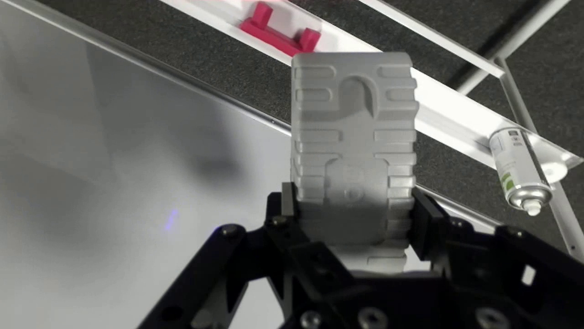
How wide do my fingers need to spread to hold the gray eraser near column 356, row 137, in cm? Return JSON.
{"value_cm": 5.4}

The gray eraser near column 356, row 137 — how long is it, in cm? Return JSON.
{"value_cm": 8.6}

